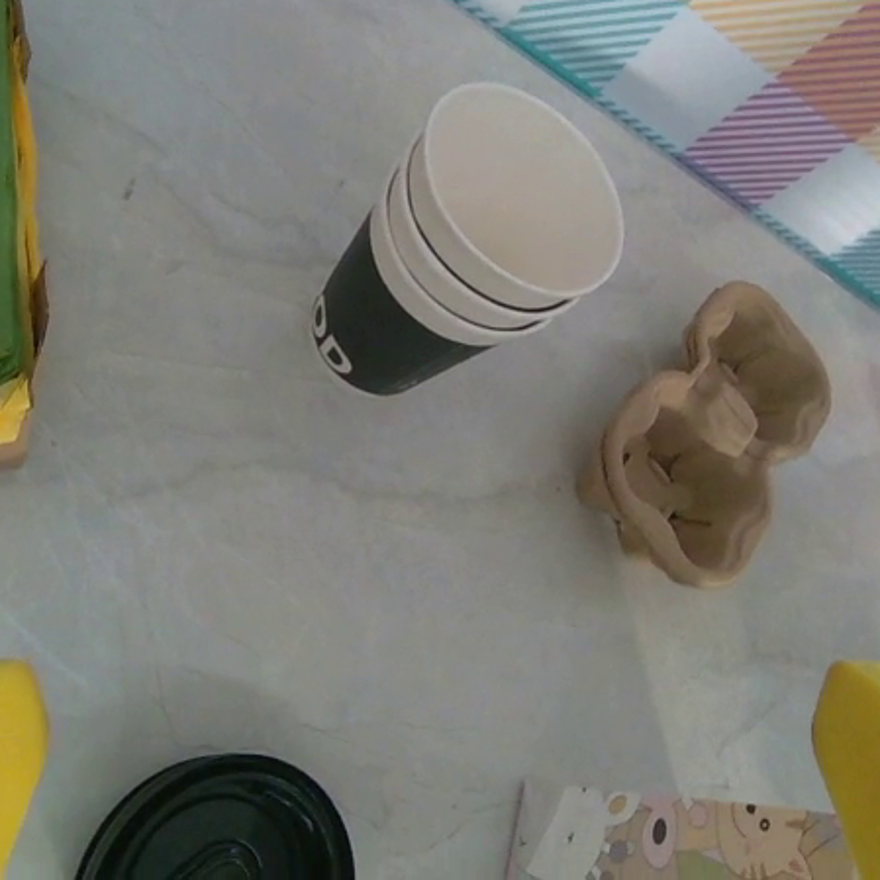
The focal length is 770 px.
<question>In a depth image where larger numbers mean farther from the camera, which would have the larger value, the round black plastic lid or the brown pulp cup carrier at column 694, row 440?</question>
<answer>The brown pulp cup carrier.</answer>
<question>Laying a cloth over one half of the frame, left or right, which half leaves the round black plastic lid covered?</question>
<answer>Left.</answer>
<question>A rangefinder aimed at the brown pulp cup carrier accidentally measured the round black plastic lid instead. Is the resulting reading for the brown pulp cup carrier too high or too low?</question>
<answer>Too low.</answer>
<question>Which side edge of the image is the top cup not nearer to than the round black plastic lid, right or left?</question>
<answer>Left.</answer>
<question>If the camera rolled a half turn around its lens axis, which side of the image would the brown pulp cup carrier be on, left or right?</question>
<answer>Left.</answer>
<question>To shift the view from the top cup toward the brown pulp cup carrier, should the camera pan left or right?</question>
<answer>Right.</answer>
